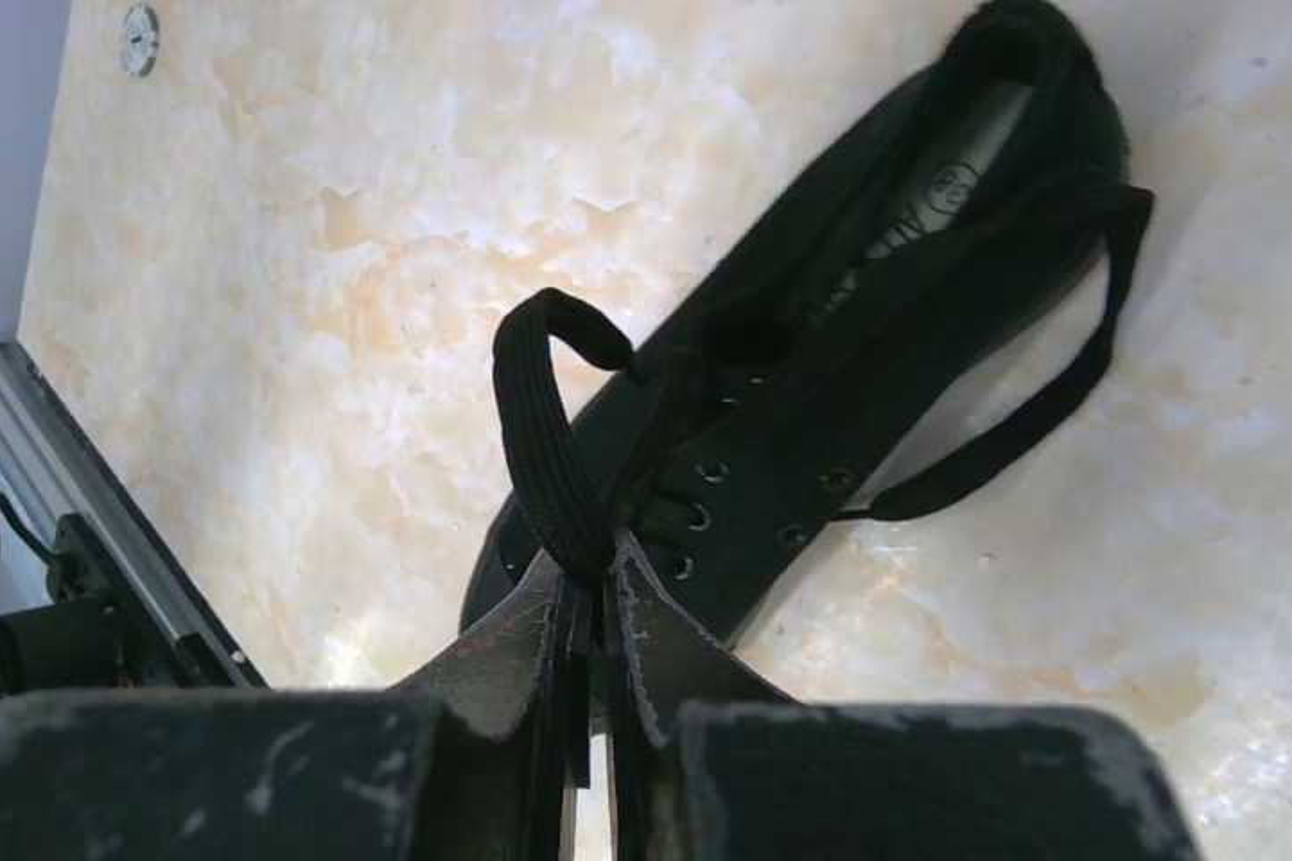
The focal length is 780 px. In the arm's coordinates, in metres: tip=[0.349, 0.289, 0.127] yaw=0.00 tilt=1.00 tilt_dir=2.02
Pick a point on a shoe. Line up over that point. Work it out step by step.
Shoe: pixel (955, 232)
Spot straight below the gripper: (735, 514)
Offset right in the image: about 0.056 m
Offset up in the image: about 0.061 m
Image right, in the arm's axes = (cos(yaw), sin(yaw)) = (cos(0.00), sin(0.00)) = (1.000, 0.000)
Image up, in the arm's axes = (-sin(yaw), cos(yaw)) = (0.000, 1.000)
Move = offset right * image right + offset up * image up = 0.056 * (1.000, 0.000) + 0.061 * (0.000, 1.000) = (0.056, 0.061) m
Target = tip + move = (0.349, 0.289) + (0.056, 0.061) = (0.405, 0.350) m
Distance to move = sqrt(0.056^2 + 0.061^2) = 0.083 m
Lined up before moving (within 0.02 m)? 0.083 >= 0.02, so no
